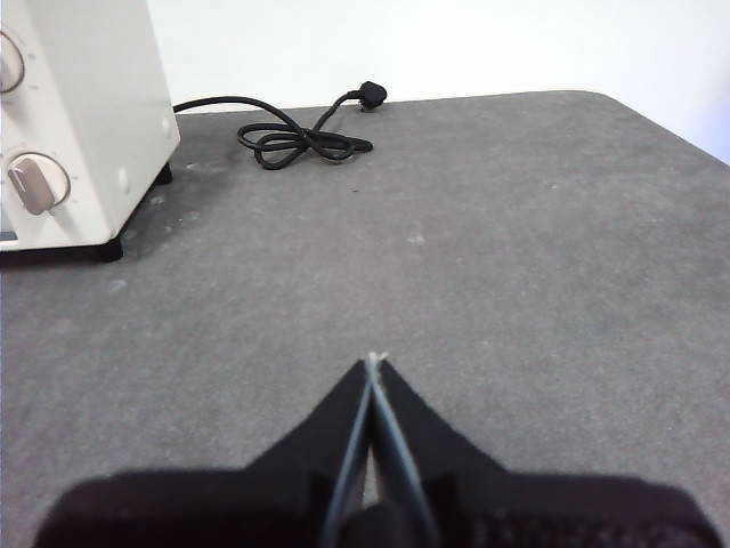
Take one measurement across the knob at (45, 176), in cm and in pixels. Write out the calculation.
True size ≈ 2.9 cm
Edge pixels: (18, 191), (60, 168)
Apparent size = √((60 - 18)² + (191 - 168)²) = 48 px
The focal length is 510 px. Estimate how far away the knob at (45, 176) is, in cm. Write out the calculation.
Distance from the camera = focal length × true size / apparent size = 510 × 2.9 / 48 = 30.8 cm
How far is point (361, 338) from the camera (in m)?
0.316
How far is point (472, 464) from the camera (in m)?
0.081
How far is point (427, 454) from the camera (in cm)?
8.3
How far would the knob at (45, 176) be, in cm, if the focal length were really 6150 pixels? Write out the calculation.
Distance from the camera = focal length × true size / apparent size = 6150 × 2.9 / 48 = 371.6 cm
